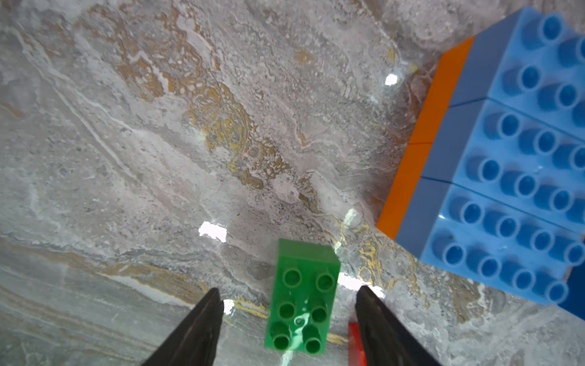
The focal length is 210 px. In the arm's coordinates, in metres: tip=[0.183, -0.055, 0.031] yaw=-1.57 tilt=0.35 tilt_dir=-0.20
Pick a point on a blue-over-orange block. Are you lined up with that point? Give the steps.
Blue-over-orange block: pixel (506, 152)
Spot straight below the gripper: (289, 288)
Error right in the image ≈ 0.083 m
Error up in the image ≈ 0.061 m
Image right, in the arm's axes = (cos(yaw), sin(yaw)) = (cos(-1.57), sin(-1.57)) = (0.001, -1.000)
Image up, in the arm's axes = (-sin(yaw), cos(yaw)) = (1.000, 0.001)
Move = error right * image right + error up * image up = 0.083 * (0.001, -1.000) + 0.061 * (1.000, 0.001) = (0.061, -0.083) m
Target = tip + move = (0.183, -0.055) + (0.061, -0.083) = (0.244, -0.138) m
Distance to move = sqrt(0.061^2 + (-0.083)^2) = 0.103 m
Lined up (within 0.02 m)? 0.103 >= 0.02, so no
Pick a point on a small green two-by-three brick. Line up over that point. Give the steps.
Small green two-by-three brick: pixel (304, 269)
Spot straight below the gripper: (289, 288)
Error right in the image ≈ 0.007 m
Error up in the image ≈ 0.009 m
Image right, in the arm's axes = (cos(yaw), sin(yaw)) = (cos(-1.57), sin(-1.57)) = (0.001, -1.000)
Image up, in the arm's axes = (-sin(yaw), cos(yaw)) = (1.000, 0.001)
Move = error right * image right + error up * image up = 0.007 * (0.001, -1.000) + 0.009 * (1.000, 0.001) = (0.009, -0.007) m
Target = tip + move = (0.183, -0.055) + (0.009, -0.007) = (0.192, -0.062) m
Distance to move = sqrt(0.009^2 + (-0.007)^2) = 0.011 m
Lined up before the move (within 0.02 m)? 0.011 < 0.02, so yes
